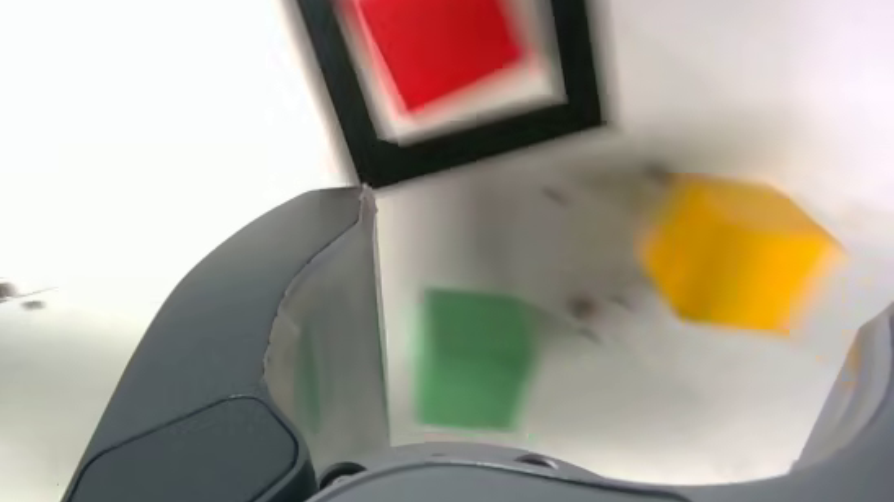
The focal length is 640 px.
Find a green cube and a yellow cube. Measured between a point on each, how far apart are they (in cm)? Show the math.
Green cube: pixel (475, 357), depth ≈ 24.8 cm
Yellow cube: pixel (731, 255), depth ≈ 20.5 cm
Gap in the image plane ≈ 8.6 cm
Depth gap = 24.8 − 20.5 = 4.3 cm
Total distance = √(gap in the image plane² + depth gap²) = √(8.6² + 4.3²) = 9.6 cm
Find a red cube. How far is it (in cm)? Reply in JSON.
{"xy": [438, 13], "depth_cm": 17.2}
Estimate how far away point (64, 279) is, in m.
0.27
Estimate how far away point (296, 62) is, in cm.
22.0
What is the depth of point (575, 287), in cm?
26.5
